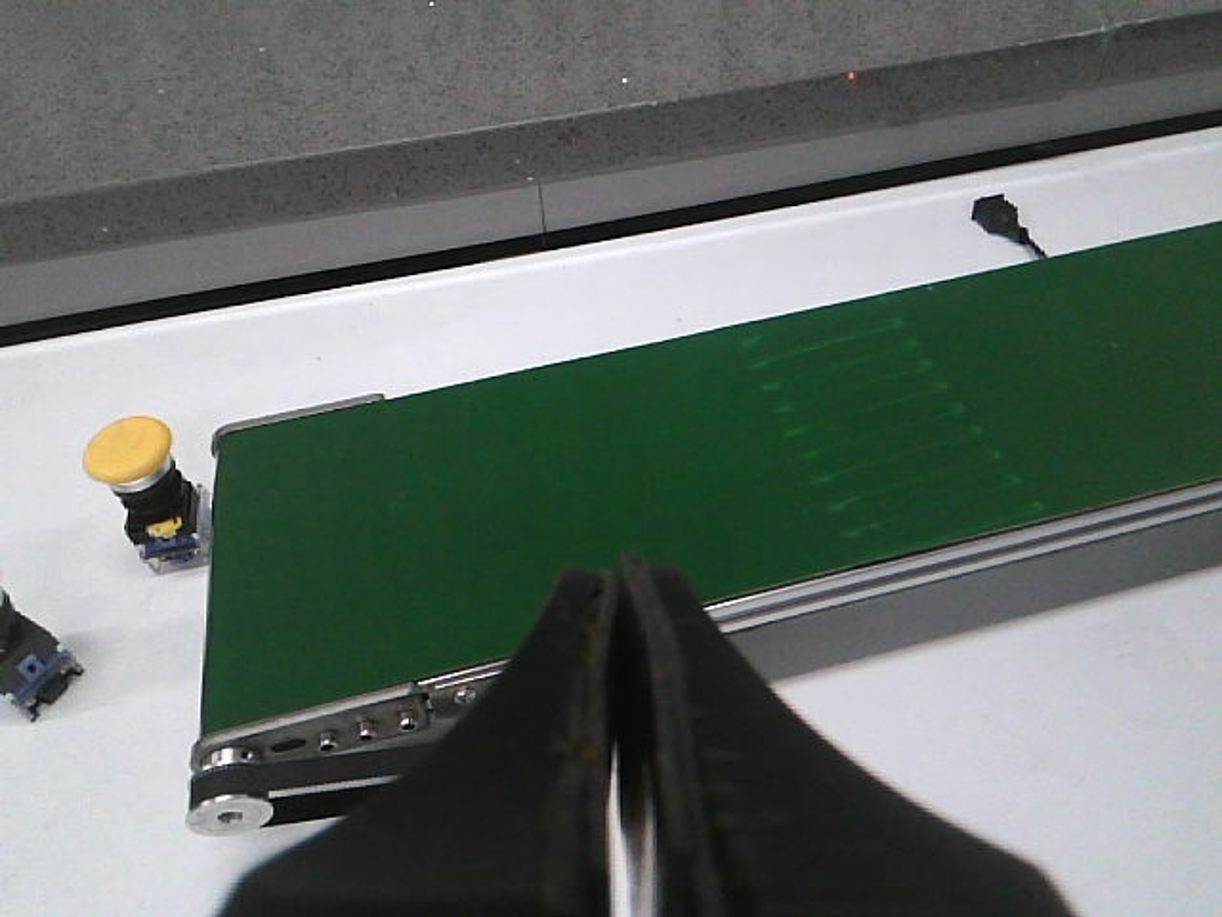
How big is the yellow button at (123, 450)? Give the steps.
Real span ≈ 3.8 cm
Opposite edges: (84, 450), (168, 450)
Apparent span = 168 - 84 = 84 px
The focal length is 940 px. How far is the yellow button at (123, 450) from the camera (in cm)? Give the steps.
Distance = focal length · real span / apparent span = 940 · 3.8 / 84 = 42.5 cm
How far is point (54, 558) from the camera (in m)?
0.478
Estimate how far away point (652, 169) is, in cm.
60.6
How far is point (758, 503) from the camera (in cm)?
38.9
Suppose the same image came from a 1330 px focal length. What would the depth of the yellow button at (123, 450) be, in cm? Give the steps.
Distance = focal length · real span / apparent span = 1330 · 3.8 / 84 = 60.2 cm
